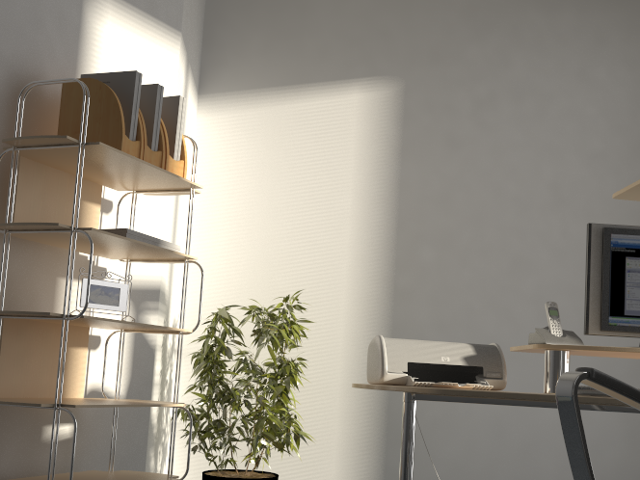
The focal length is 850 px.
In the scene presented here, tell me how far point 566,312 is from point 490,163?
34.7 inches

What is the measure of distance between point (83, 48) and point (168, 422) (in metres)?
1.79

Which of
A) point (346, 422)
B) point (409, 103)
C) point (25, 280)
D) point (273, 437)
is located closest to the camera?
point (25, 280)

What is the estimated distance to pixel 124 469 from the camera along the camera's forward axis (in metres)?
3.26

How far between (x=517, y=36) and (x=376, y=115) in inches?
35.1

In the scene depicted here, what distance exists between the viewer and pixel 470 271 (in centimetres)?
438

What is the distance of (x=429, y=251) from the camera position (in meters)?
4.39

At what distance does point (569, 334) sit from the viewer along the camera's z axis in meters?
2.77

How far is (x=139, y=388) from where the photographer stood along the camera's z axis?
335 centimetres

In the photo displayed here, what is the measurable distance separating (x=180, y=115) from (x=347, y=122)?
5.28ft

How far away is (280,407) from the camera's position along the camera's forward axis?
3802 millimetres

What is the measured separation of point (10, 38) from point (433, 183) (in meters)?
2.30

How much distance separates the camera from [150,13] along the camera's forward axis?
347 centimetres

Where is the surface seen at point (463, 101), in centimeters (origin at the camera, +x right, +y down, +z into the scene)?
(76, -73, 453)

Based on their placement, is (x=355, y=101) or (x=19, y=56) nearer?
(x=19, y=56)

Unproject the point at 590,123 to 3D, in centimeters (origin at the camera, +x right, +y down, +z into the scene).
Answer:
(145, -63, 455)

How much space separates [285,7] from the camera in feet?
14.9

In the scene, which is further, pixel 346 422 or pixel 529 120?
pixel 529 120

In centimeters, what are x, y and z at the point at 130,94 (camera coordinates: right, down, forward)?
(-59, -45, 277)

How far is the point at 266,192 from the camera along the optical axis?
14.4ft

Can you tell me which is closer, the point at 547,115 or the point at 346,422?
the point at 346,422

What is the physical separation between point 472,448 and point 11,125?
268 cm

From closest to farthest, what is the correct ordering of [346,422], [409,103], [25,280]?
[25,280], [346,422], [409,103]
